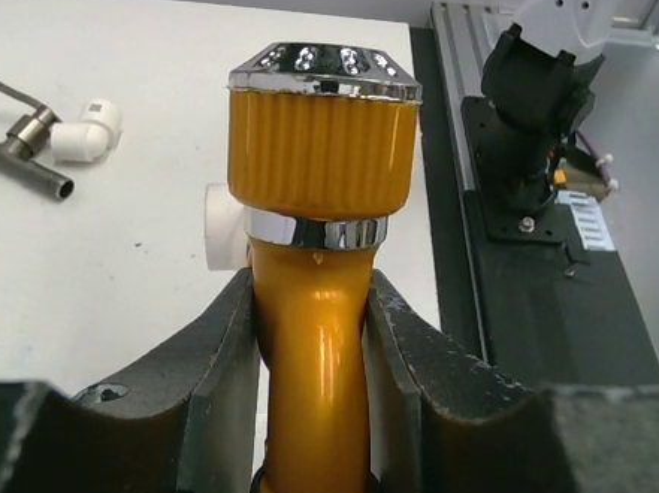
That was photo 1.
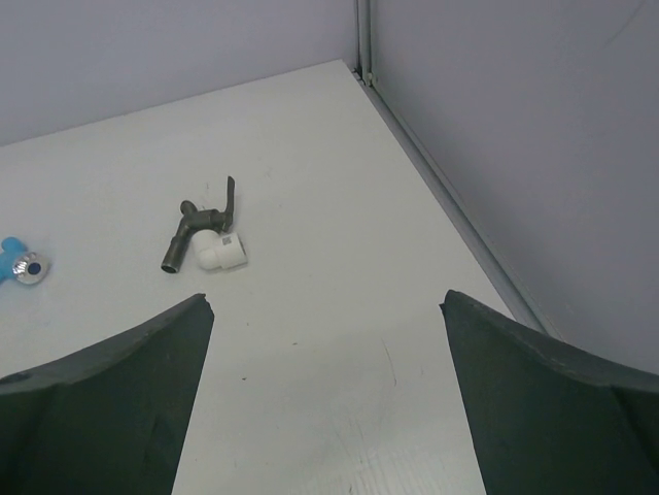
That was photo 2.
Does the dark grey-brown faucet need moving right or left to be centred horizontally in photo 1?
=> right
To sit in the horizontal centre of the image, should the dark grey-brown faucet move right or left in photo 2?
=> right
